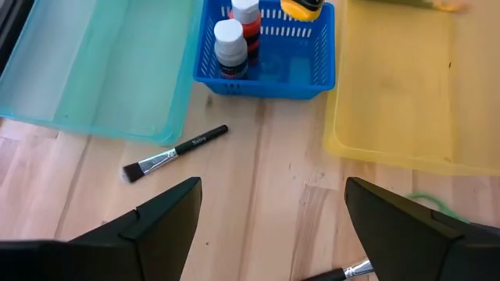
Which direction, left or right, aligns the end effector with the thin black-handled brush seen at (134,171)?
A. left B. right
A.

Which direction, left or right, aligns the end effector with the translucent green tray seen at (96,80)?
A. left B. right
A.

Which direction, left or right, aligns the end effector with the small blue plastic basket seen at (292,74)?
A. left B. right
B.

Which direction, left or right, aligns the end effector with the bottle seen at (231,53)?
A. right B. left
B.

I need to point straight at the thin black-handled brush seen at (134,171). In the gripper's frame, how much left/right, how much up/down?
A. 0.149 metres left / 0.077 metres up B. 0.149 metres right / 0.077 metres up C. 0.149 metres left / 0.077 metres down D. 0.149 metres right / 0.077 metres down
C.

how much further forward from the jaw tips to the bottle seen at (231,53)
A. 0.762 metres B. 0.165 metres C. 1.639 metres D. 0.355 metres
B.

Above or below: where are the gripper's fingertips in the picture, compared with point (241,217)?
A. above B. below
A.

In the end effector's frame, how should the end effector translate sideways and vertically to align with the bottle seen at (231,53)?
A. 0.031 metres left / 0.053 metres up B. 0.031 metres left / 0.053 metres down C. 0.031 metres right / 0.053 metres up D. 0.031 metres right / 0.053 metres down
A.

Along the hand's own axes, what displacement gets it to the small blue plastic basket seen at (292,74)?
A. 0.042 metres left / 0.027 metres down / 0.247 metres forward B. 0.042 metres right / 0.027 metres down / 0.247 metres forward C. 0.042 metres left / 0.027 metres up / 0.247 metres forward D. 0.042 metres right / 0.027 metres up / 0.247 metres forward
D.

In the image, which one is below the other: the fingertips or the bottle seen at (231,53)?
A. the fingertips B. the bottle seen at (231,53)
A.

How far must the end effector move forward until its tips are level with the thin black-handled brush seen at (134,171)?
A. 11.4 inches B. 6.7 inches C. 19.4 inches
B.

